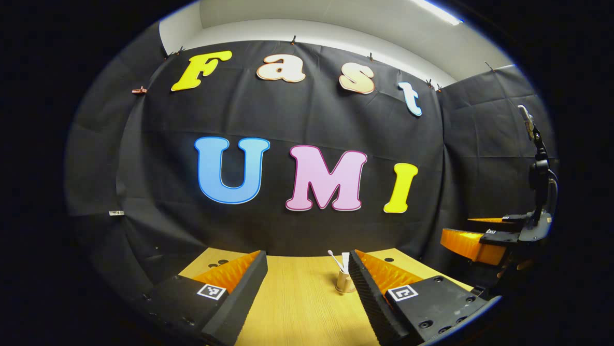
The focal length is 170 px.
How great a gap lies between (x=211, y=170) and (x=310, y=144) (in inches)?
14.96

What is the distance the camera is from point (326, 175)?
0.606 m

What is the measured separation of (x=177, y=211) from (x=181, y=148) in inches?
11.70

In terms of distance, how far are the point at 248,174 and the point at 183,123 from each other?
36.6cm

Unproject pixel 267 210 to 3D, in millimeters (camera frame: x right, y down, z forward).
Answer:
(-149, 157, 590)

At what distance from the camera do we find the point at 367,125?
616 millimetres

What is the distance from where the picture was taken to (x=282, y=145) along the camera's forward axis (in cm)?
57.3

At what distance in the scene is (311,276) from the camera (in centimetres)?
47.0

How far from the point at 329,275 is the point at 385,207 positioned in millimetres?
398

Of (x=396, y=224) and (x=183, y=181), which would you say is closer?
(x=183, y=181)

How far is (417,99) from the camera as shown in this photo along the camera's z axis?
67.6cm

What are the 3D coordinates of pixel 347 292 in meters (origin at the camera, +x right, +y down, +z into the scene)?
(0.124, 0.412, 0.371)

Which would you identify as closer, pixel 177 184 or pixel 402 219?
pixel 177 184

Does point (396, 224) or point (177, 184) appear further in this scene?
point (396, 224)

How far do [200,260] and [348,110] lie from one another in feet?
2.903

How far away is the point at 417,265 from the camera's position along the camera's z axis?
1.572 ft

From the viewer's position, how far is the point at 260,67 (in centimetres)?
53.5

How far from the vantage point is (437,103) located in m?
0.712

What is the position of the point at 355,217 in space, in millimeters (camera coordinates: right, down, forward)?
(203, 210, 647)

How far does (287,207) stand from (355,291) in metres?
0.414

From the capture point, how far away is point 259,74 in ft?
1.759
